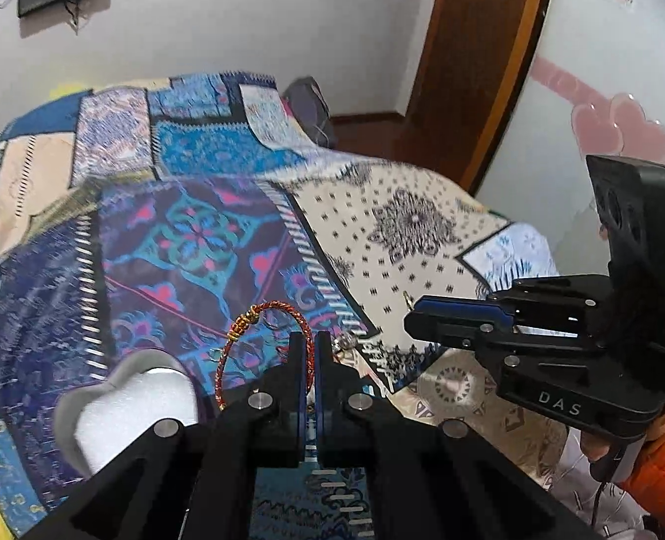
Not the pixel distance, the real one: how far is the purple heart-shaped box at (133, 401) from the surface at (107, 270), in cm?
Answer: Around 12.5 cm, point to point.
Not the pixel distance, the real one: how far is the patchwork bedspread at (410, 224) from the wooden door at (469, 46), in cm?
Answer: Around 184.6 cm, point to point.
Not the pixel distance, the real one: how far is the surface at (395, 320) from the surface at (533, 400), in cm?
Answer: Around 16.6 cm, point to point.
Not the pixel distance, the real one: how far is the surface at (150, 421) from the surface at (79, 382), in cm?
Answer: Around 7.6 cm, point to point.
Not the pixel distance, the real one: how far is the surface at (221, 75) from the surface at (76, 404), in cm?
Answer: Around 76.8 cm, point to point.
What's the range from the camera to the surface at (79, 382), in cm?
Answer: Its depth is about 14.7 cm.
